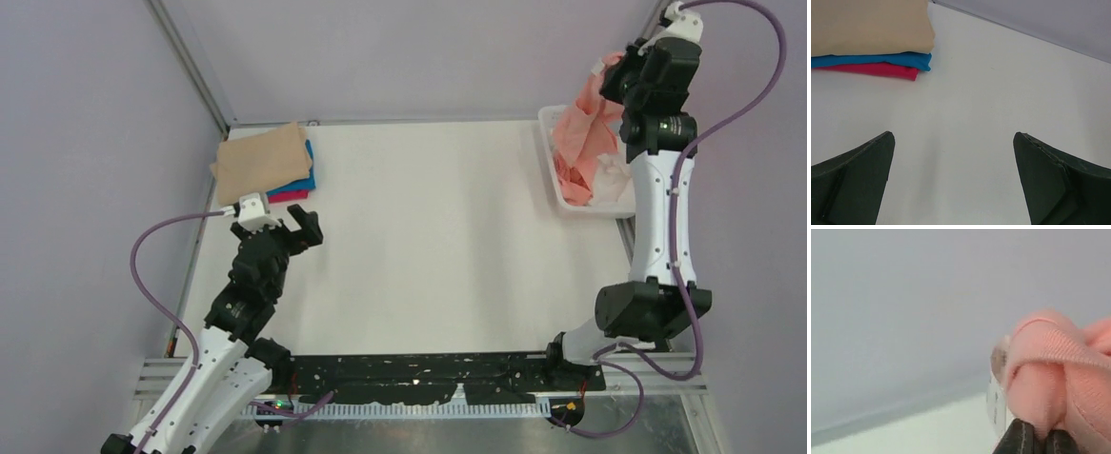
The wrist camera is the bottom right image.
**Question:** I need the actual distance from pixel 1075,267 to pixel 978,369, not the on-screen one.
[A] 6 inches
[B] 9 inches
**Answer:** B

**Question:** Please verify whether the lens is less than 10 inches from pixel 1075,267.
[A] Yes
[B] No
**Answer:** B

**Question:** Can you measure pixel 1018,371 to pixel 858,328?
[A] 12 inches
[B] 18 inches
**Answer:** B

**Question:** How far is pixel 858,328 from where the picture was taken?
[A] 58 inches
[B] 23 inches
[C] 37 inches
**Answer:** B

